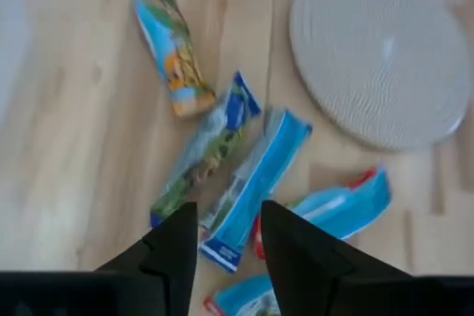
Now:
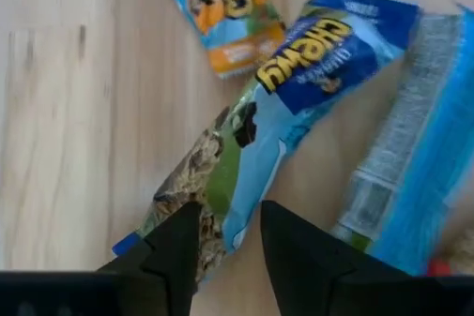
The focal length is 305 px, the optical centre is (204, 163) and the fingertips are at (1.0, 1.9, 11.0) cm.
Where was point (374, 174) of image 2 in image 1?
[240, 175]
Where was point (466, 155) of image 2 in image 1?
[280, 171]
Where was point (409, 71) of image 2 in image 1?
[261, 134]
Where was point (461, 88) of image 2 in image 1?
[280, 144]
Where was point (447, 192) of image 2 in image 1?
[270, 187]
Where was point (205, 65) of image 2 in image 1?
[170, 110]
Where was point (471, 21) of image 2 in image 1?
[285, 118]
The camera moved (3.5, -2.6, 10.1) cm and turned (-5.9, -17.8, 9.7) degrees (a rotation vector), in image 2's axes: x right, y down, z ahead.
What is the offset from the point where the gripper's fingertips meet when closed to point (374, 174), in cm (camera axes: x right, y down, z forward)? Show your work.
Match in image 1: (240, 175)
Lens distortion: small
Without the rotation = (240, 175) rotated by (5.9, 17.8, -9.7) degrees = (342, 128)
Shift in y = 128 − 174 = -46 px
Pixels from centre = 128 − 163 = -35 px
Depth = (focal length × move down − pixels from centre × move ahead) ÷ shift = (305 × (-2.6) − (-35) × 10.1) ÷ (-46) = (-793 − (-353.5)) ÷ (-46) = -439.5 ÷ (-46) = 9.6 cm
Right of the camera = (x − centre x) × depth ÷ focal length = (374 − 204) × 9.6 ÷ 305 = 5.4 cm
Down from the camera = (y − centre y) × depth ÷ focal length = (174 − 163) × 9.6 ÷ 305 = 0.3 cm
From the fingertips = (right, down, depth) − fingertips = (5.4, 0.3, 9.6) − (1.0, 1.9, 11.0) = (4.4, -1.6, -1.4) cm
If I closed now, would that point be between the fingertips? no
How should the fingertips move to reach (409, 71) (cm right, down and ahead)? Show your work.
Match in image 1: (261, 134)
Lens distortion: too large to triangulate
Depth by eye ≈ 10.4 cm
Right of the camera = (x − centre x) × depth ÷ focal length = (409 − 204) × 10.4 ÷ 305 = 7.0 cm
Down from the camera = (y − centre y) × depth ÷ focal length = (71 − 163) × 10.4 ÷ 305 = -3.1 cm
From the fingertips = (right, down, depth) − fingertips = (7.0, -3.1, 10.4) − (1.0, 1.9, 11.0) = (6.0, -5.0, -0.6) cm
If I closed now, would that point be between the fingertips? no
